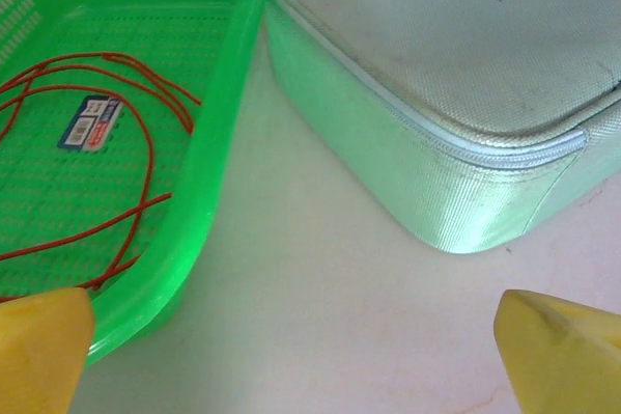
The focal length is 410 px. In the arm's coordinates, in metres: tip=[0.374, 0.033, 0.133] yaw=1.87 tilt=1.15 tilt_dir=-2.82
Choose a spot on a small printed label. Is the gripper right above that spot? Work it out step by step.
Small printed label: at (90, 121)
Spot straight below the gripper: (306, 402)
Offset right in the picture ~ -0.157 m
Offset up in the picture ~ 0.181 m
Picture right, in the arm's axes = (cos(yaw), sin(yaw)) = (cos(1.87), sin(1.87)) = (-0.295, 0.956)
Picture up, in the arm's axes = (-sin(yaw), cos(yaw)) = (-0.956, -0.295)
Move = offset right * picture right + offset up * picture up = -0.157 * (-0.295, 0.956) + 0.181 * (-0.956, -0.295) = (-0.127, -0.203) m
Goal = tip + move = (0.374, 0.033) + (-0.127, -0.203) = (0.247, -0.170) m
Length of the move = sqrt((-0.127)**2 + (-0.203)**2) = 0.239 m
Lined up (within 0.02 m)? 0.239 >= 0.02, so no
